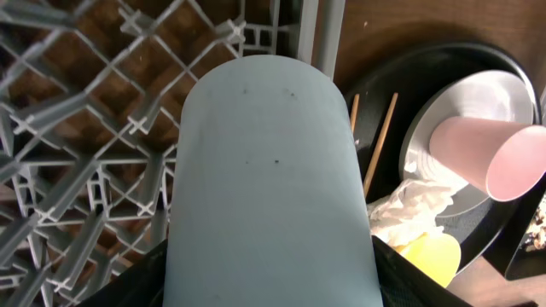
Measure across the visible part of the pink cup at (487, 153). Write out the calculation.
True size ≈ 7.0 cm
Edge pixels: (483, 191), (491, 120)
Size in pixels = √((491 − 483)² + (191 − 120)²) = 71 px
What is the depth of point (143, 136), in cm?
23.9
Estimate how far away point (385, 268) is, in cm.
7.5
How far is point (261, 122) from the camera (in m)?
0.085
